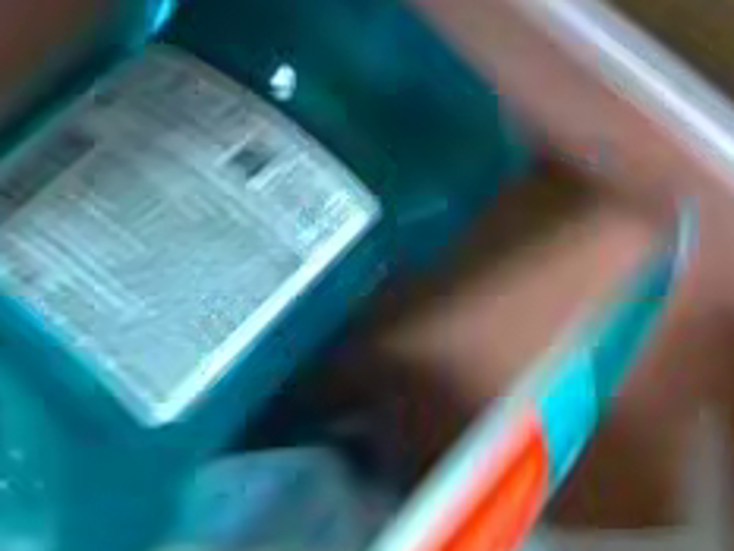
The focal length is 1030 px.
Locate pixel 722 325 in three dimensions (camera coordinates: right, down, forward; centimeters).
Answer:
(7.9, 1.1, 22.4)

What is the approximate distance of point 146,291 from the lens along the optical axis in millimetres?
178

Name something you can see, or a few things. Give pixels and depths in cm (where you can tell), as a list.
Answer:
- teal bottle (130, 234): 18.1 cm
- red-and-white tube (474, 533)

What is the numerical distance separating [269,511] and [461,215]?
71mm

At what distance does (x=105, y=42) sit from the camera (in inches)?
7.86

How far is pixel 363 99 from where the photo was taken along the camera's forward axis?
0.200 meters

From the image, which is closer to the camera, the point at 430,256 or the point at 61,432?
the point at 61,432

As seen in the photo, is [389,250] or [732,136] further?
[389,250]

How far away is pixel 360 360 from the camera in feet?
0.764

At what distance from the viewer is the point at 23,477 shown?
16.1 cm

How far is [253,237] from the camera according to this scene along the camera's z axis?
18.5 cm

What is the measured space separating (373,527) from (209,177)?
2.77 inches

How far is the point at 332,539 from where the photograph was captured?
184 mm

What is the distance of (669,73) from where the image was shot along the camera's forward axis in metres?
0.150

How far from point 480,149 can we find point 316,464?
0.235 feet

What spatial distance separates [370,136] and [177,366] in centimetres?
5.9

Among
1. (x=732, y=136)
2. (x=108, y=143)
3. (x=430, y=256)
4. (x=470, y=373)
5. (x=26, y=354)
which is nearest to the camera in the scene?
(x=732, y=136)

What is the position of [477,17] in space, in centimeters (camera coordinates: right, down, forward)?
(1.9, -4.4, 17.9)
